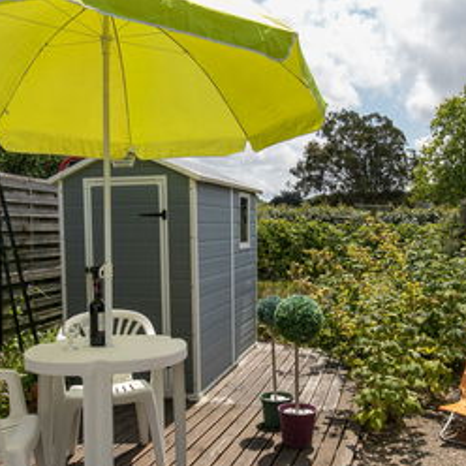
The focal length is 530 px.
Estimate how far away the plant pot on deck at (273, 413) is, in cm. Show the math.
Endpoints: (276, 391), (276, 431)
Actual size: about 30.0 cm
Size in the image = 431 - 391 = 40 px
Depth = focal length * actual size / size in the image = 530 * 30.0 / 40 = 397.5 cm
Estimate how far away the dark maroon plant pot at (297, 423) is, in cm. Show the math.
Endpoints: (297, 403), (298, 450)
Actual size: about 31.9 cm
Size in the image = sqrt((298 - 297)^2 + (450 - 403)^2) = 47 px
Depth = focal length * actual size / size in the image = 530 * 31.9 / 47 = 359.7 cm
